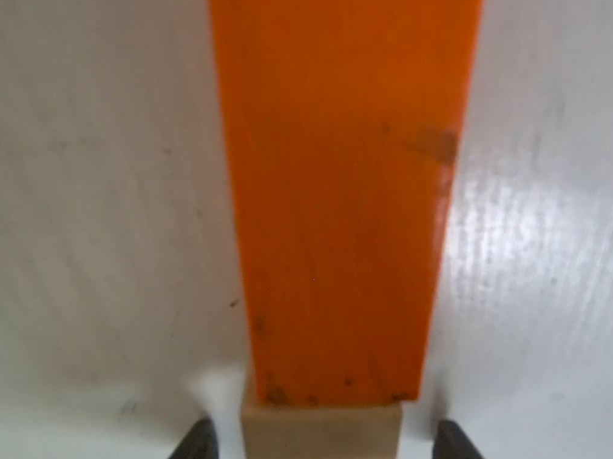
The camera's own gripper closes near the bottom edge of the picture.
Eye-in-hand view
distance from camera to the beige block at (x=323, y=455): 7.6 cm
